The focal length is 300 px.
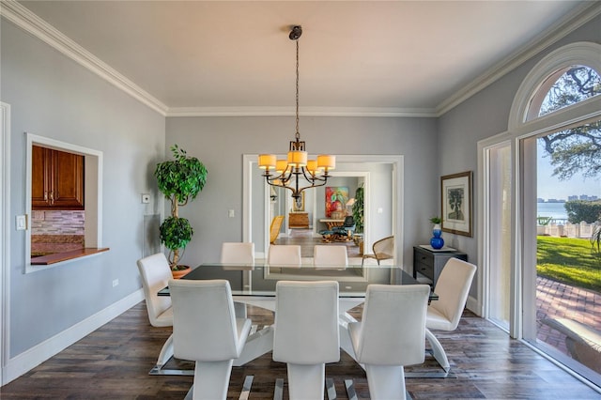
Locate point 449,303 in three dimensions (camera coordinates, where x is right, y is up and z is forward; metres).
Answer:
(1.21, -0.85, 2.46)

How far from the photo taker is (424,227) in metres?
4.69

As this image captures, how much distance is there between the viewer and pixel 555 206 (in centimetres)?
265

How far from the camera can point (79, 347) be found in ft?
9.21

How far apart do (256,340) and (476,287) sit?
2848 mm

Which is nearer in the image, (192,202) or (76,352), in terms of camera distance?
(76,352)

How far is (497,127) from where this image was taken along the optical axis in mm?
3283

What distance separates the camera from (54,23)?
2475 mm

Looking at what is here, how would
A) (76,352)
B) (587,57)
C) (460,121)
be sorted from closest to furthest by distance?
1. (587,57)
2. (76,352)
3. (460,121)

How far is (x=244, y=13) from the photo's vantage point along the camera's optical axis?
2309 mm

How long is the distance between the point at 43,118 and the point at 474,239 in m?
4.65

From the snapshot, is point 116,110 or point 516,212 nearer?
point 516,212

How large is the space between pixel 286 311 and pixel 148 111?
3.79 meters

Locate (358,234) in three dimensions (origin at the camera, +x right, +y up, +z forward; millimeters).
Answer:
(1967, -1167, 10273)

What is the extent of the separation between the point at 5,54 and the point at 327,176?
8.57 feet

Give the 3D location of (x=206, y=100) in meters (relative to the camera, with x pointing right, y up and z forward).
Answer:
(-1.37, 1.43, 4.36)

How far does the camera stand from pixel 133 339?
118 inches

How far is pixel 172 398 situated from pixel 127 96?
344cm

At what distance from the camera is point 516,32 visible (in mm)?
2553

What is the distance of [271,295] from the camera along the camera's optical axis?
2182 mm

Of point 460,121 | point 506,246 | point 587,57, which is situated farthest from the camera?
point 460,121

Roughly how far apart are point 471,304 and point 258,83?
3.82 m

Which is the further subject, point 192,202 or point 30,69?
point 192,202
